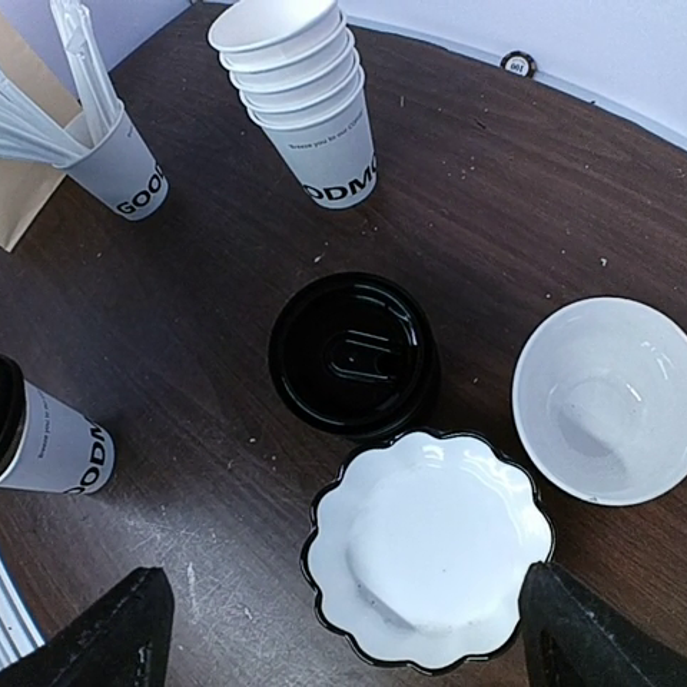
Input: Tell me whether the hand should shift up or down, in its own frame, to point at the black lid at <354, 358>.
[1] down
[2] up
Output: 1
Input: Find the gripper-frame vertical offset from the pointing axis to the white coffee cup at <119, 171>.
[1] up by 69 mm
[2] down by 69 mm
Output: 1
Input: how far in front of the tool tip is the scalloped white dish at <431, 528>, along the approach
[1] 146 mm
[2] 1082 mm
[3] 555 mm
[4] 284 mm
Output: 1
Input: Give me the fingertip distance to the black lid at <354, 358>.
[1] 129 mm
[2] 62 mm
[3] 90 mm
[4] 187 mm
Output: 4
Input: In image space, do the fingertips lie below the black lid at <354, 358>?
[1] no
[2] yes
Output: 2
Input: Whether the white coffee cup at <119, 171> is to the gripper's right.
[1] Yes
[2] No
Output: 2
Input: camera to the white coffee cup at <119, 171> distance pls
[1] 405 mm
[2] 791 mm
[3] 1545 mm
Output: 1
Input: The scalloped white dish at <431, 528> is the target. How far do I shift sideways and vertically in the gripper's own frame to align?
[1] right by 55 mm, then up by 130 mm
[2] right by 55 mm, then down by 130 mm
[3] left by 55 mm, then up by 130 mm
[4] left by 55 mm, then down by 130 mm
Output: 2
